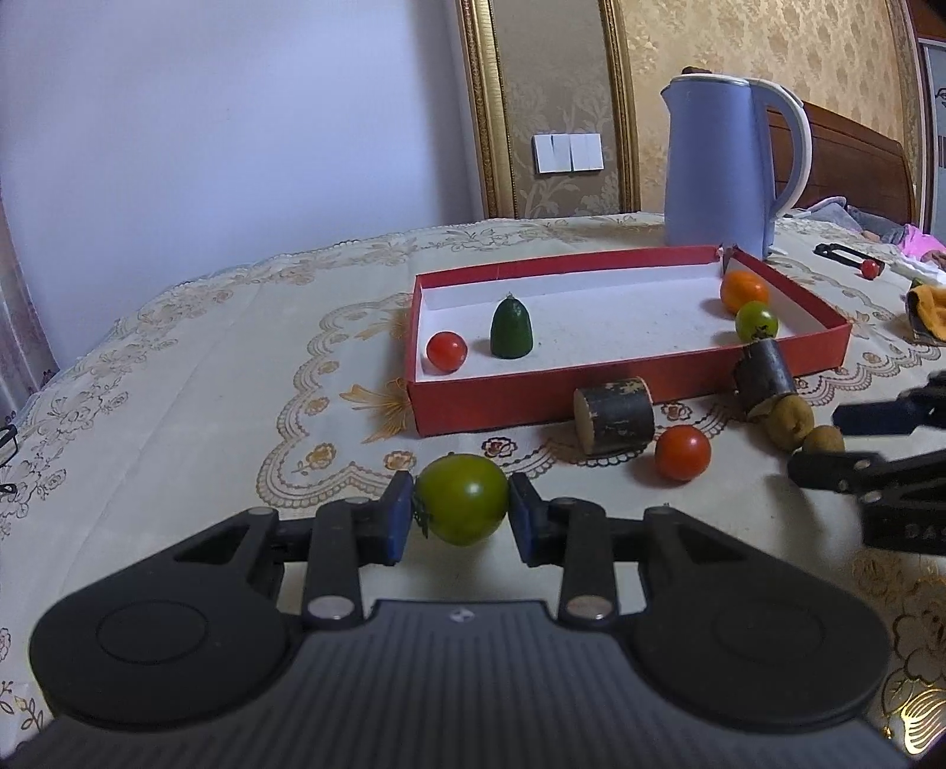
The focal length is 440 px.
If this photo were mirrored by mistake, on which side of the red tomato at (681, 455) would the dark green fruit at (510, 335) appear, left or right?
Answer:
right
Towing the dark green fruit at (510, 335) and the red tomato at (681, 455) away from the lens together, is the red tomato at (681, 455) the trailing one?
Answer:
yes
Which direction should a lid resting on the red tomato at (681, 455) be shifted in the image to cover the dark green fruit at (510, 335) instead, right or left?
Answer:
left
